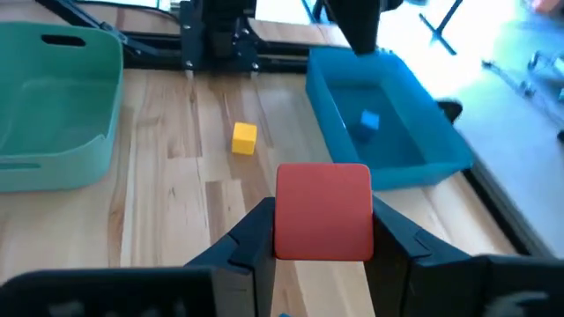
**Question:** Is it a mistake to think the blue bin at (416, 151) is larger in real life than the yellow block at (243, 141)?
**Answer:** no

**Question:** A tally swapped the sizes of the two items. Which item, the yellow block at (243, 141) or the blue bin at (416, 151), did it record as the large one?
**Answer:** the yellow block

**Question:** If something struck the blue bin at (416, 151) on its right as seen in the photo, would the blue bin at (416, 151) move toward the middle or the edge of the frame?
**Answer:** the middle

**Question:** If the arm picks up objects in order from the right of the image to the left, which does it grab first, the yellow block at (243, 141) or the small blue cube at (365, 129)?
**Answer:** the small blue cube

